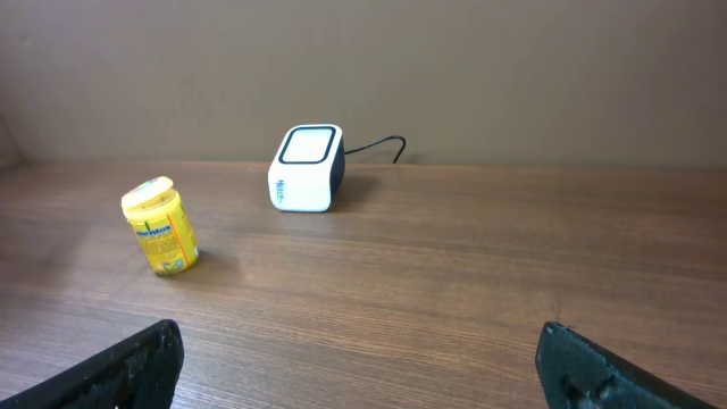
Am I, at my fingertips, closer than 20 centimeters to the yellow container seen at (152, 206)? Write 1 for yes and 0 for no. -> 0
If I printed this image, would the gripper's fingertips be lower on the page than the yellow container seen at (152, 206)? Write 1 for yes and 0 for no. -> 1
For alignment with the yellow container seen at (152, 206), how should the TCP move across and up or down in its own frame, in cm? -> Left: 21.8 centimeters and down: 9.0 centimeters
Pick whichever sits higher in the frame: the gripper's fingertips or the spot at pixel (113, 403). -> The gripper's fingertips
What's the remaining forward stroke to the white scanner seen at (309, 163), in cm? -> Around 41.0 centimeters
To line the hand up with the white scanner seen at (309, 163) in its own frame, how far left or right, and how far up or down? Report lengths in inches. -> Left: 2.8 inches and down: 3.5 inches
